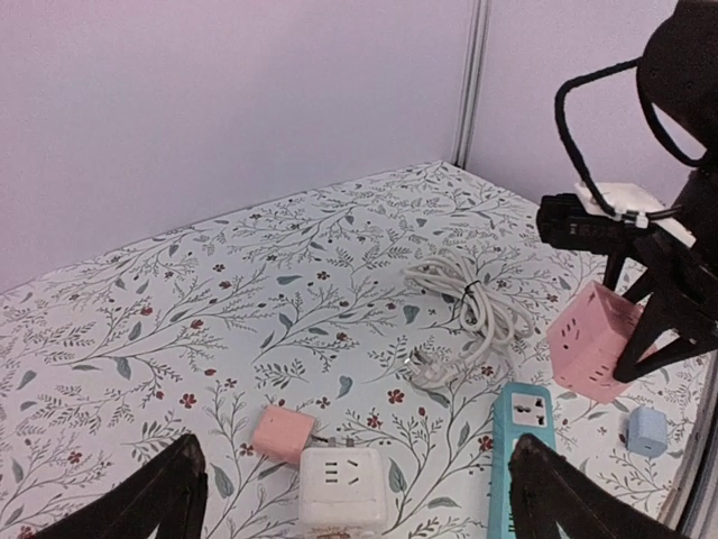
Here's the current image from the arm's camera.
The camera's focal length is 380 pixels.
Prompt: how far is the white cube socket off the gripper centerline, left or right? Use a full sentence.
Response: The lateral shift required before the jaws line up with the white cube socket is 0.010 metres to the left.

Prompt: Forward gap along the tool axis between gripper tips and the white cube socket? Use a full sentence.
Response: The forward offset of the white cube socket from the gripper's fingertips along the gripper's pointing direction is 0.075 metres.

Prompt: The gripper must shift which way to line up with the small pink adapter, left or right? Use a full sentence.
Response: To bring the tool in line with the small pink adapter, nudge it left.

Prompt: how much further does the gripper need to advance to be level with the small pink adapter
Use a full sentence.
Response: Looking down the gripper's axis, the fingertips are behind the small pink adapter by 0.137 metres.

